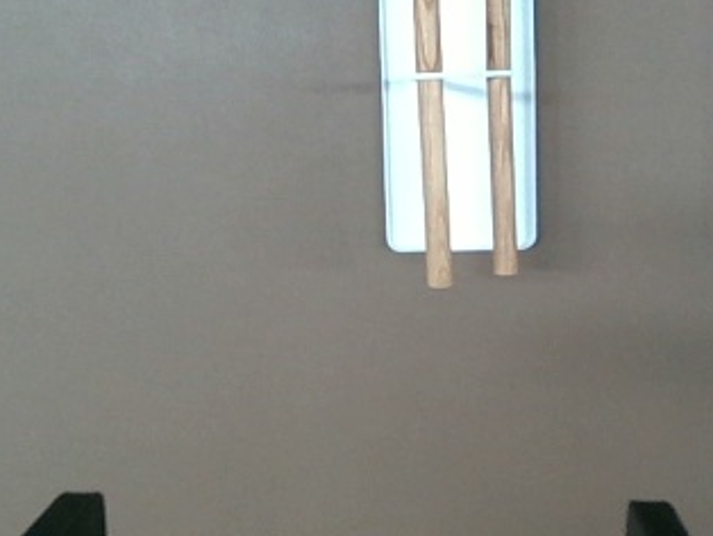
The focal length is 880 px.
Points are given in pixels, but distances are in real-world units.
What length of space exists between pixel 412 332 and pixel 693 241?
0.211 m

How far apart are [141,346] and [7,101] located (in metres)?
0.202

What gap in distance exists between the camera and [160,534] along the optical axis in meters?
0.694

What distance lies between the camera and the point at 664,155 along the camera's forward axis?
599mm

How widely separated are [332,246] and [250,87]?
12.7cm

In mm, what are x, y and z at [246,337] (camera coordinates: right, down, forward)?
(-79, 50, 658)

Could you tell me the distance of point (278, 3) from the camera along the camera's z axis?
2.004 ft

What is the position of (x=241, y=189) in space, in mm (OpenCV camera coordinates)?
(-81, -57, 638)

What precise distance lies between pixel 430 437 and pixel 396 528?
0.250 ft

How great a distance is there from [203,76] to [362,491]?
1.070ft

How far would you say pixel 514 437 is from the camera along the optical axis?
648 millimetres

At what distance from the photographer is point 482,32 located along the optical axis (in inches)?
21.38

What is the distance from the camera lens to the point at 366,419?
25.93 inches

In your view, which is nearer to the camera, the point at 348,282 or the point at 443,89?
the point at 443,89

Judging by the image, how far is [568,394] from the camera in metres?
0.638

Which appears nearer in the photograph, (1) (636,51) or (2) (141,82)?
(1) (636,51)

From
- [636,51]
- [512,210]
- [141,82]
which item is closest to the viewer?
[512,210]

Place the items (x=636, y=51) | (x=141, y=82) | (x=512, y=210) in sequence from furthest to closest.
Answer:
(x=141, y=82) → (x=636, y=51) → (x=512, y=210)

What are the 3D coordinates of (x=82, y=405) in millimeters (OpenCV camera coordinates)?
(-203, 102, 681)

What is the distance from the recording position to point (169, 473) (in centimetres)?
68.4

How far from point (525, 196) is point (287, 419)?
0.242 m

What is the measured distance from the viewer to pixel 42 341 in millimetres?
676
